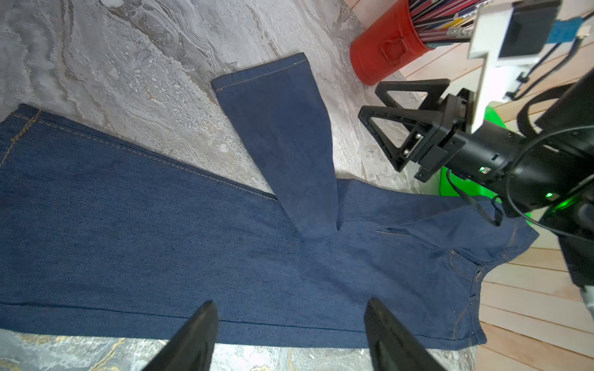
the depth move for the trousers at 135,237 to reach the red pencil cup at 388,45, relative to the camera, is farther
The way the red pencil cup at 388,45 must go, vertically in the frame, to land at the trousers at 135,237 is down.
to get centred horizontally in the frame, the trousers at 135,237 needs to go right.
